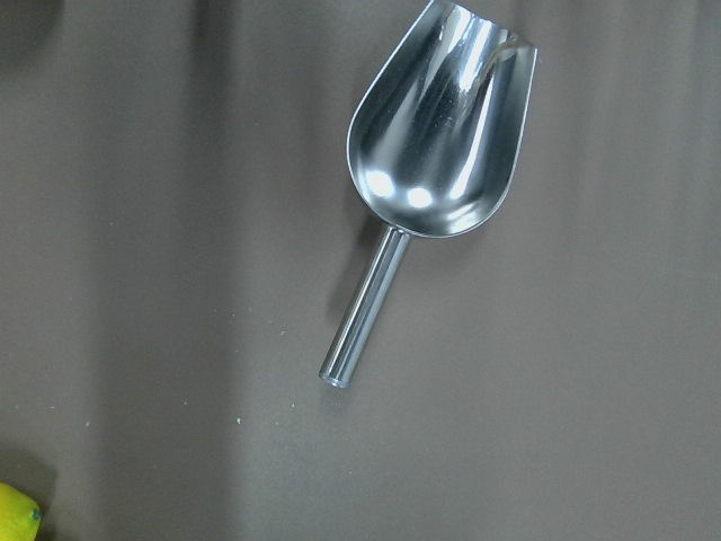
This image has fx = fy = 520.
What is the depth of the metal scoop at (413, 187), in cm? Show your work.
True span ≈ 23.0 cm
Edge pixels: (320, 374), (495, 23)
Span in pixels = √((495 - 320)² + (374 - 23)²) = 392 px
Distance from the camera = focal length × true span / span in pixels = 520 × 23.0 / 392 = 30.5 cm
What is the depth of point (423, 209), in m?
0.306
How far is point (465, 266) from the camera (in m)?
0.339
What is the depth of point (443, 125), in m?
0.304
